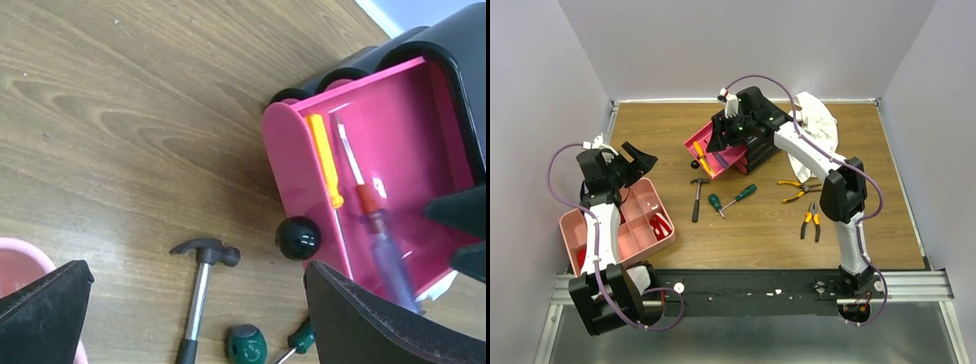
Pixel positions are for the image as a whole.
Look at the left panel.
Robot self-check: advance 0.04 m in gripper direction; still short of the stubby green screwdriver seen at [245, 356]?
Yes.

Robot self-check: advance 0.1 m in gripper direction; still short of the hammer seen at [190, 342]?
No.

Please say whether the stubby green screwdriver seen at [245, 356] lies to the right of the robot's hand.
Yes.

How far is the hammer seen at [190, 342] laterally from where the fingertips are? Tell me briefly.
Roughly 0.011 m left for the hammer seen at [190, 342].

